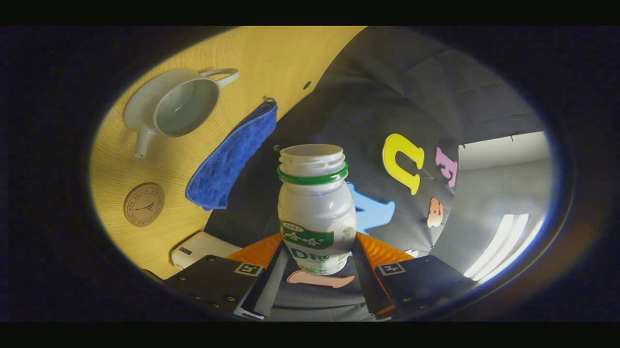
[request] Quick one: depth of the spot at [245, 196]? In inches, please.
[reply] Approx. 17.1 inches.
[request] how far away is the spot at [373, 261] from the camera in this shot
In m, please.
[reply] Approx. 0.082 meters.
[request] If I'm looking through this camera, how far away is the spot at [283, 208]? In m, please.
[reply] Approx. 0.098 meters.
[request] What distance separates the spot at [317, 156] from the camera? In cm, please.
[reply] Approx. 7.9 centimeters.
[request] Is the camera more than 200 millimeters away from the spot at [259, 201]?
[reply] Yes.
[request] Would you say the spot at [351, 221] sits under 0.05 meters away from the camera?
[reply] No.
